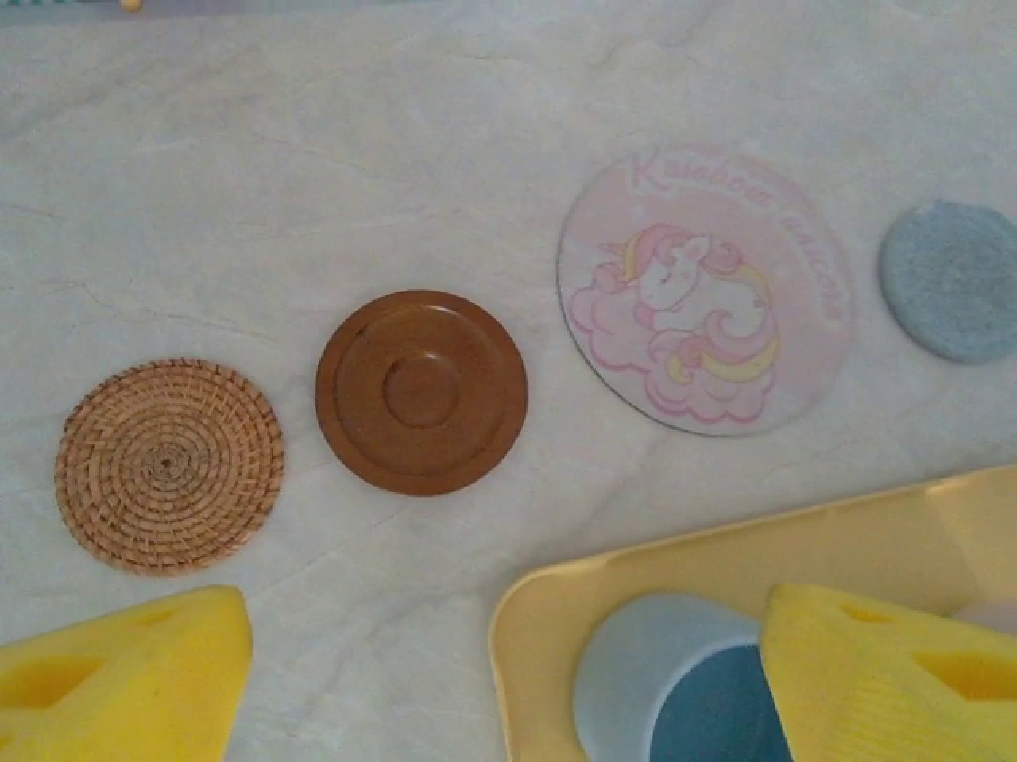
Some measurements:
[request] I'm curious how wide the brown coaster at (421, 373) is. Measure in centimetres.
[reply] 11 cm
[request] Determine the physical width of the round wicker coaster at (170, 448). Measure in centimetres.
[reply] 11 cm
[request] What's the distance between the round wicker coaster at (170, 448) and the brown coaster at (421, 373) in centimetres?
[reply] 13 cm
